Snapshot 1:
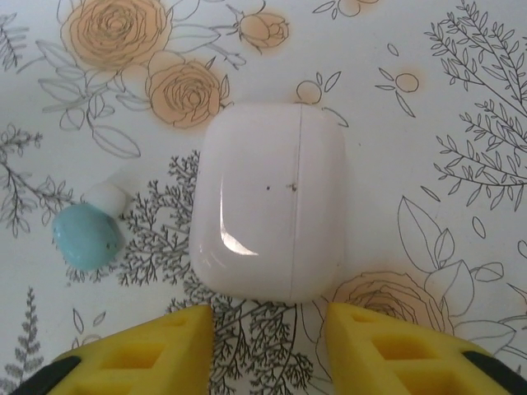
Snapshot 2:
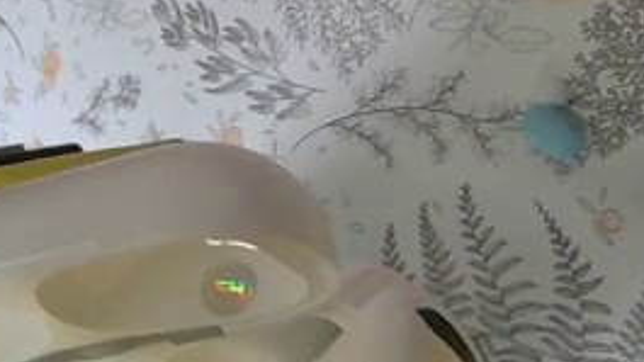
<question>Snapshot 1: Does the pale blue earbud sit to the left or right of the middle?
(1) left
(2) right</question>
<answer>(1)</answer>
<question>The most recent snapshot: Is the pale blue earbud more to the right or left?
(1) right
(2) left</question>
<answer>(1)</answer>
